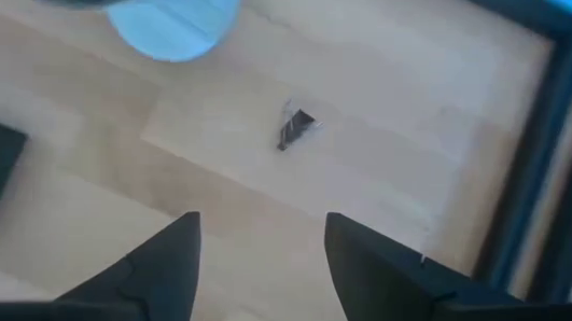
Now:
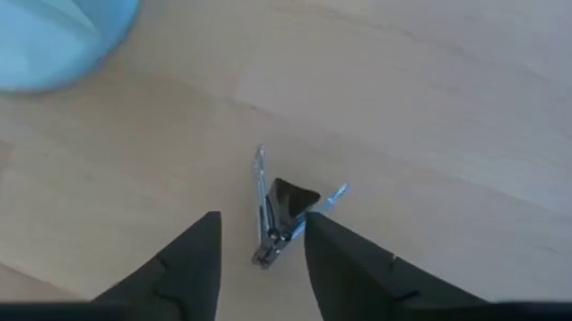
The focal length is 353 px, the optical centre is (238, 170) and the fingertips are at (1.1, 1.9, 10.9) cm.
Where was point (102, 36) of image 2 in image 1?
[212, 39]
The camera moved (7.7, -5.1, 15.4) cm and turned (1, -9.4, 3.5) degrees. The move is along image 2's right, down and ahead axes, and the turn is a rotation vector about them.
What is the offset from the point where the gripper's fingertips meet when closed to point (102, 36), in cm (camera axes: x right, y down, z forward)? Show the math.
Match in image 1: (212, 39)
Lens distortion: small
Corrected for the turn = (212, 39) rotated by (-1, 9.4, -3.5) degrees = (262, 46)
Parallax in x = 262 - 102 = 160 px
Pixels from centre = 262 - 238 = 24 px
Depth = (focal length * move right - pixels from centre * move ahead) / parallax = (353 * 7.7 - 24 * 15.4) / 160 = (2718.1 - 369.6) / 160 = 2348.5 / 160 = 14.7 cm
Right of the camera = (x - centre x) * depth / focal length = (102 - 238) * 14.7 / 353 = -5.7 cm
Down from the camera = (y - centre y) * depth / focal length = (36 - 170) * 14.7 / 353 = -5.6 cm
Offset = (right, down, depth) - fingertips = (-5.7, -5.6, 14.7) - (1.1, 1.9, 10.9) = (-6.8, -7.5, 3.8) cm
Is that point where the fingertips would close? no
